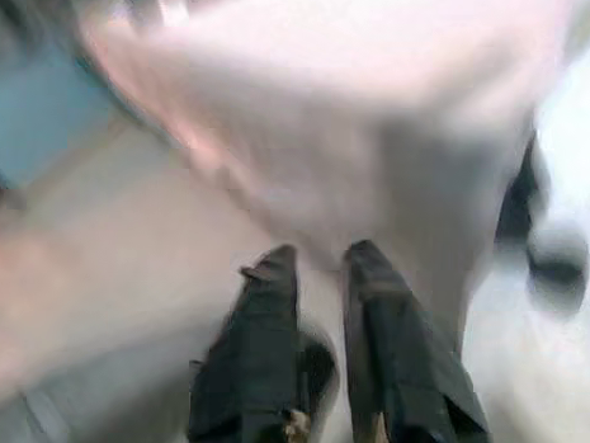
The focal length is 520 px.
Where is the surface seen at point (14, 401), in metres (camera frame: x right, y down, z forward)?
(-0.180, 0.116, 0.324)

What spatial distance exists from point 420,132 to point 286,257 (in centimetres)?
25.2

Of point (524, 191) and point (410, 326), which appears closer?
point (410, 326)

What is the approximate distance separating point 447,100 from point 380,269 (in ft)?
0.83

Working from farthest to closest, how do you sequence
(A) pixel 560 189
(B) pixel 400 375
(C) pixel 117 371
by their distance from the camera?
1. (C) pixel 117 371
2. (A) pixel 560 189
3. (B) pixel 400 375

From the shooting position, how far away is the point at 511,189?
0.28 m

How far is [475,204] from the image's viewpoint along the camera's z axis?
310mm

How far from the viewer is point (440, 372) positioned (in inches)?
2.75

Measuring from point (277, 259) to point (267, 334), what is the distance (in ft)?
0.08

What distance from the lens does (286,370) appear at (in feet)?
0.23

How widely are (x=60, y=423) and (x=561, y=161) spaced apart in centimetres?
31.9

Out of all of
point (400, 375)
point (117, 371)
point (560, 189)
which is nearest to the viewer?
point (400, 375)

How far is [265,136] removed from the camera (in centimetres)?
56.9

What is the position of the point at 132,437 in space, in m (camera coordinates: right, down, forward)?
(-0.103, 0.136, 0.325)

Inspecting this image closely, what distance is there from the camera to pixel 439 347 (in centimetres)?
7.4

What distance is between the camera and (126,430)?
325mm

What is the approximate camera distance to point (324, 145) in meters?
0.46

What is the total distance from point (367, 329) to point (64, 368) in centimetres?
33.7

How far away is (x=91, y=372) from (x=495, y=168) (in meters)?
0.28

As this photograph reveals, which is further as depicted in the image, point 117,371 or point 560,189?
point 117,371

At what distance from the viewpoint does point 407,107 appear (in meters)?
0.34

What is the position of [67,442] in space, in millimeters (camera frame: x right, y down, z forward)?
(-138, 134, 311)

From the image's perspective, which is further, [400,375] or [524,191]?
[524,191]
